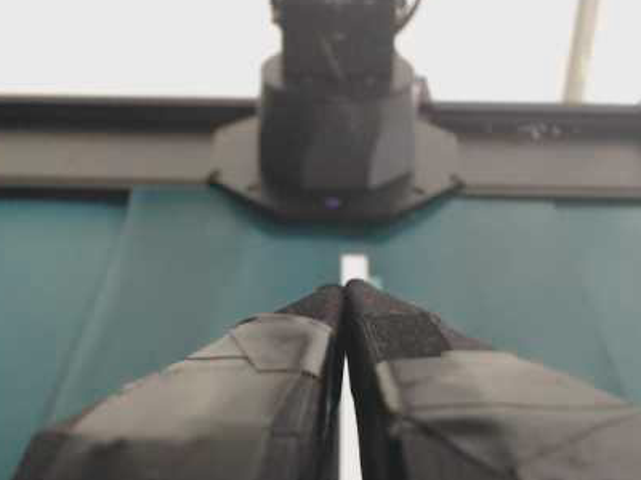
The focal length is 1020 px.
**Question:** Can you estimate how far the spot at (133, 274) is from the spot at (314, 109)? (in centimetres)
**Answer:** 18.0

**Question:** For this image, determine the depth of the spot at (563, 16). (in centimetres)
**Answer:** 157.7

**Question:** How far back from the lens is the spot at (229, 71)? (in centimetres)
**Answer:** 160.8

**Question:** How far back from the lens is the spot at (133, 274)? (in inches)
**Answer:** 28.2

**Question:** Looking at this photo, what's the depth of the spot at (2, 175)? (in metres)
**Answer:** 0.839

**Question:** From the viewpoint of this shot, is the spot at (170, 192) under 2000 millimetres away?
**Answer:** Yes

